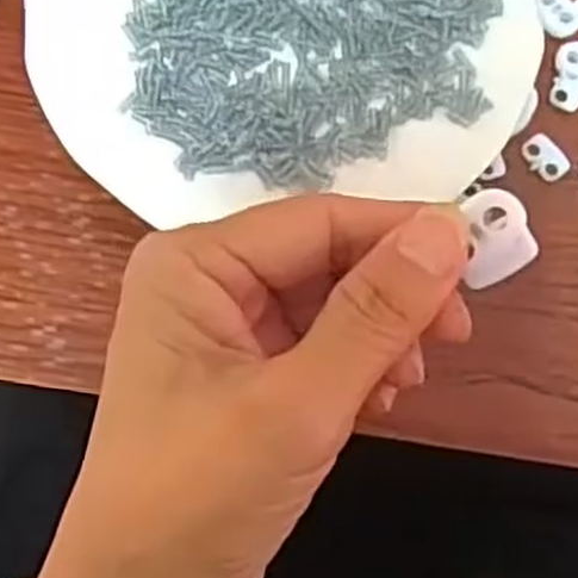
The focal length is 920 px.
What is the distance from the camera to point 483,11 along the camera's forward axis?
35.0cm

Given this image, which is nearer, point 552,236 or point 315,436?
point 315,436

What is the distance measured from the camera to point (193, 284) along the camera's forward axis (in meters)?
0.208

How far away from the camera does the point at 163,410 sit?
0.197 meters

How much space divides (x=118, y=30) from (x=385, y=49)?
4.01 inches

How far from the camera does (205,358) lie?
20.3cm

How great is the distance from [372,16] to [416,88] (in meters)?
0.034

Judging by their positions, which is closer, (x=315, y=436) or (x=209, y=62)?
(x=315, y=436)

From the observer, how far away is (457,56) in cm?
34.8

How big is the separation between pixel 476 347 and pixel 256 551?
0.531 feet

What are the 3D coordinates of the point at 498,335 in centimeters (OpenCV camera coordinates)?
(7.7, 1.7, 33.6)

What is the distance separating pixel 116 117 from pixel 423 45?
0.120 m

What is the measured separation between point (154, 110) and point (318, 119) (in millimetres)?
62

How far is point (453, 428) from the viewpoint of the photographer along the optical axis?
1.064 ft

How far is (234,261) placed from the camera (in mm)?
212

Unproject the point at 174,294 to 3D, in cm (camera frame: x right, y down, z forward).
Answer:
(-2.5, 0.1, 20.6)

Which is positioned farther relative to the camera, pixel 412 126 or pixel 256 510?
pixel 412 126

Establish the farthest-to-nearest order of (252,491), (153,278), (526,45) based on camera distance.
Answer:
(526,45) → (153,278) → (252,491)

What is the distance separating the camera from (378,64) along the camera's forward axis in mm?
356

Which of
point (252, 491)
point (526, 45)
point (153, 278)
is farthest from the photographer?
point (526, 45)

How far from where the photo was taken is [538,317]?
340 millimetres

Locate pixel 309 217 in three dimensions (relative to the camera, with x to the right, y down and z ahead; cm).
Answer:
(0.5, -1.7, 21.7)
